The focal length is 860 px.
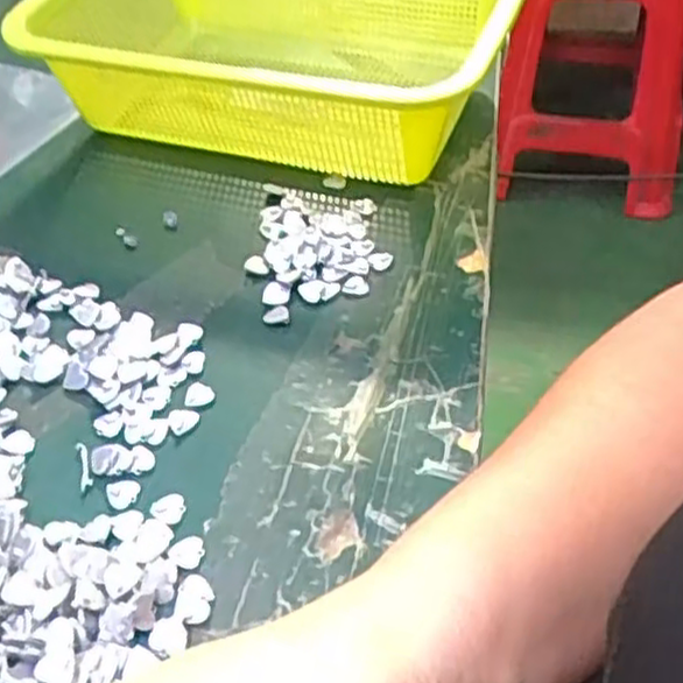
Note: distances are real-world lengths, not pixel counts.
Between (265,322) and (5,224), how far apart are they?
0.518 feet

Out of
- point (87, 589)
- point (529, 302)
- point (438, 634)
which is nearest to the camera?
point (438, 634)

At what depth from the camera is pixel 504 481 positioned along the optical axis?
24.9 centimetres

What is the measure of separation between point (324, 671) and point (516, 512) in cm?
7.8

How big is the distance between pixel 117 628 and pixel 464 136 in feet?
1.086

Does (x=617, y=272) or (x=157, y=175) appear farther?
(x=617, y=272)

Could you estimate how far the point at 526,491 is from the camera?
24.4cm

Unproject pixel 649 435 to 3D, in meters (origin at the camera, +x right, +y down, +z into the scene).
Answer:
(0.096, 0.029, 0.265)

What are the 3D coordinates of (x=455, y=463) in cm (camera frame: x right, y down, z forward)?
(4.4, 4.8, 33.4)

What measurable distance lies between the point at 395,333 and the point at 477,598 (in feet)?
0.612

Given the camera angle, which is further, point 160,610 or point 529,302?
point 529,302

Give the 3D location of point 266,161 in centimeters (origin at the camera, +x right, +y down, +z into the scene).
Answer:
(-4.2, -10.0, 47.7)

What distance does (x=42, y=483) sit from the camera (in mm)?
333

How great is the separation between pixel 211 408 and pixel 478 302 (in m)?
0.134

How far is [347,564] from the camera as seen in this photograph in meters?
0.303

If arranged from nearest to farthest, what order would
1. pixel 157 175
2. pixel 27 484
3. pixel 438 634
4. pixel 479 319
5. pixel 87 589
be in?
pixel 438 634
pixel 87 589
pixel 27 484
pixel 479 319
pixel 157 175

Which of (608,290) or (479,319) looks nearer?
(479,319)

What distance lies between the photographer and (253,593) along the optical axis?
0.979 ft

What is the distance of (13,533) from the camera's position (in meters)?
0.308

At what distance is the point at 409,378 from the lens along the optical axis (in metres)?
0.366

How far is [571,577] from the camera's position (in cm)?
22.8

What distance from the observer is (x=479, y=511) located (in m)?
0.237

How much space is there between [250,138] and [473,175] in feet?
0.406
